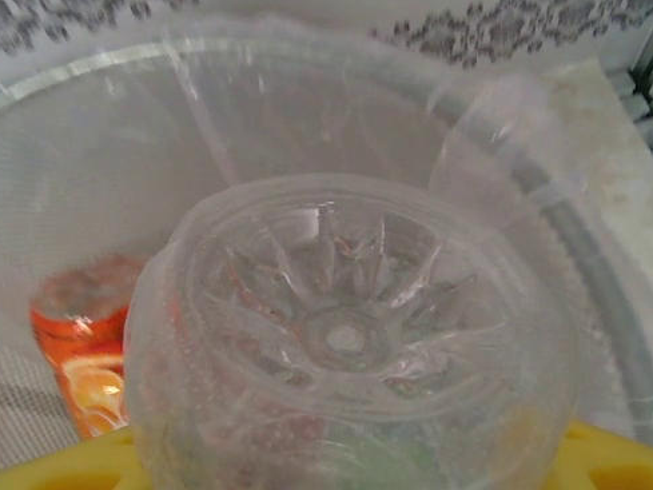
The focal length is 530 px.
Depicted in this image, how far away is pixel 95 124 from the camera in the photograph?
0.677 ft

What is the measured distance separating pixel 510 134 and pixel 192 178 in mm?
143

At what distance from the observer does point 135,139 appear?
0.214m

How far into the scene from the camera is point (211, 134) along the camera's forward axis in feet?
0.685

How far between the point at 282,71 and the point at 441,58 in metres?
0.308

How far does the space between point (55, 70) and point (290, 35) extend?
86 mm

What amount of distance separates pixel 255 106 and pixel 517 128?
9.7 centimetres

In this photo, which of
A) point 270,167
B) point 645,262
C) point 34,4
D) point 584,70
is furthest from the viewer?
point 584,70

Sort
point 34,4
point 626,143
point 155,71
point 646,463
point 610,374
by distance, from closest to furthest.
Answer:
point 646,463 → point 610,374 → point 155,71 → point 34,4 → point 626,143

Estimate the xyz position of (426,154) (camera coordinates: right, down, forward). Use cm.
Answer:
(3.1, -2.8, 16.0)

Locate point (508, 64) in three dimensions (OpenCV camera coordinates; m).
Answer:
(0.166, -0.165, 0.471)

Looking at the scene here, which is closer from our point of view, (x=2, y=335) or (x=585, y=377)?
(x=585, y=377)

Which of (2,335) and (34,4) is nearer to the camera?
(2,335)

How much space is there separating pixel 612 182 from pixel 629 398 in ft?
1.244

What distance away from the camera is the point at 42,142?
204mm

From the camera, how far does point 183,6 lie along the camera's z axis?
0.356 metres

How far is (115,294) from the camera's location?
0.231 metres

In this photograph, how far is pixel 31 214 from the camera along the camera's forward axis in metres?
0.219

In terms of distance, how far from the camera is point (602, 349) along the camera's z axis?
0.120 meters

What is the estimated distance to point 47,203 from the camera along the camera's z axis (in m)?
0.220

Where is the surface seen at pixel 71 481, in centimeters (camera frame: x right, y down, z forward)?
(-3.4, 3.2, 7.2)

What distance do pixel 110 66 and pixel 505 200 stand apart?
0.145 m
